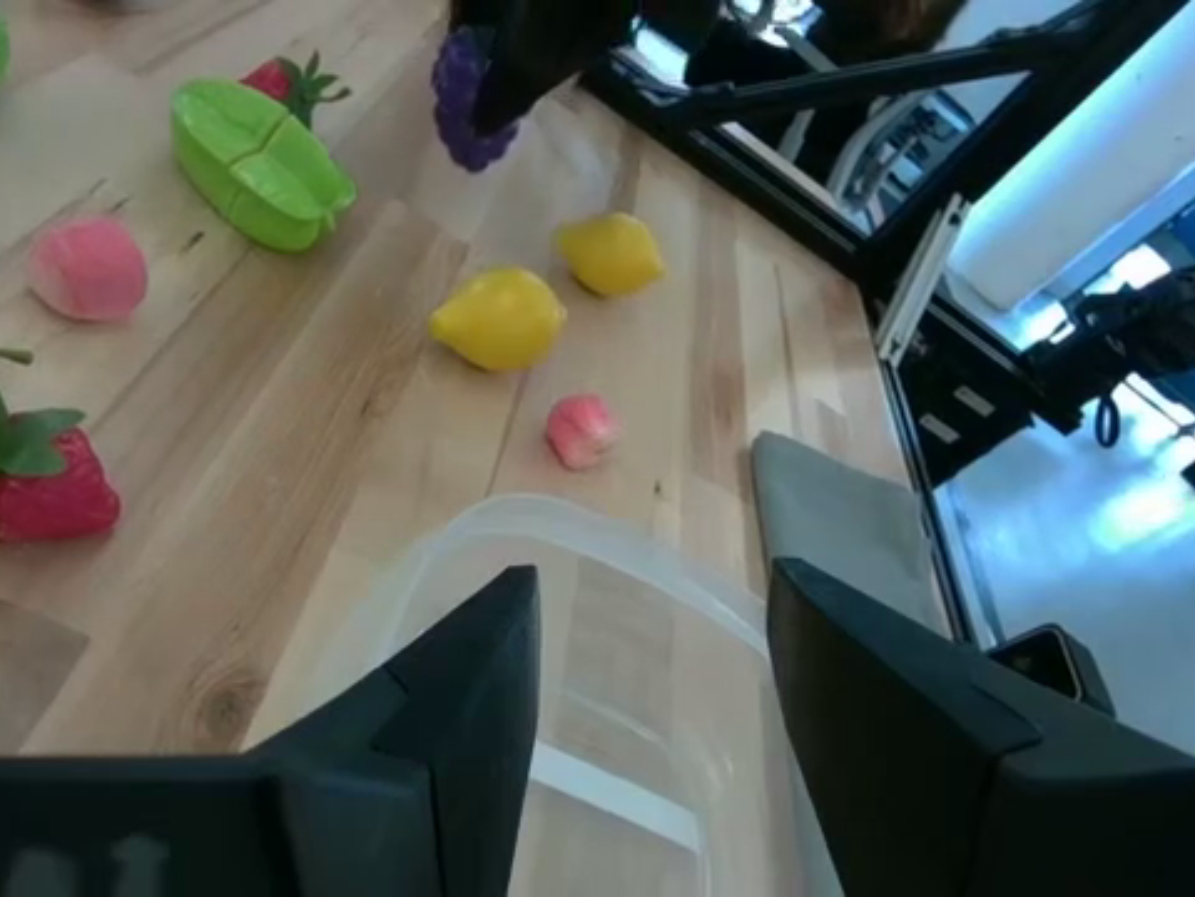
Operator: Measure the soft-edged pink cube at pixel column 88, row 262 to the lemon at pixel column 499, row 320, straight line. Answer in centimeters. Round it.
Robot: 14 centimeters
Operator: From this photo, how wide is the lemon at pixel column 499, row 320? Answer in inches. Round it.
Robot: 2 inches
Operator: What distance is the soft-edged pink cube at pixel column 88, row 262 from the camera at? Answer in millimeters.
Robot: 240 millimeters
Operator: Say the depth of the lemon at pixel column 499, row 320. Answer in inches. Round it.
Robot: 13 inches
